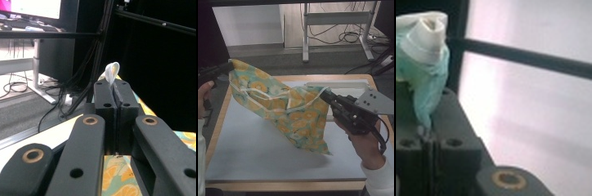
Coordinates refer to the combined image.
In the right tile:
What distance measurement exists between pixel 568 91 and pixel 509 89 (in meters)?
0.261

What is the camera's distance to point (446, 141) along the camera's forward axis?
8.3 cm

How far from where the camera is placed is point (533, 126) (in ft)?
6.397

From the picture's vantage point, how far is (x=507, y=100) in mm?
1980

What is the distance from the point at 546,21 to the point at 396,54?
174.5 centimetres

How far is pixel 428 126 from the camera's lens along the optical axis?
0.091m

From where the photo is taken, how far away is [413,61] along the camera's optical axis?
0.323 feet

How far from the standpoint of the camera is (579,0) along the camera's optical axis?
1.735 metres

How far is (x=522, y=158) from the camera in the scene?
6.585ft

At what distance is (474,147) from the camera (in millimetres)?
82

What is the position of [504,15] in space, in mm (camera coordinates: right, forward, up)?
(37, 1873, 368)

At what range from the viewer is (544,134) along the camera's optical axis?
6.352 feet

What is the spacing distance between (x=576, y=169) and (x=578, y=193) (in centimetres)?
11.2

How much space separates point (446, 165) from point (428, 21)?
0.036m

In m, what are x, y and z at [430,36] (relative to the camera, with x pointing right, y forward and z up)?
(-0.015, 0.094, 0.015)

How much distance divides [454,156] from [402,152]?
10 millimetres

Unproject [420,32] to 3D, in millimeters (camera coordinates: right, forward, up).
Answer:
(-17, 94, 15)
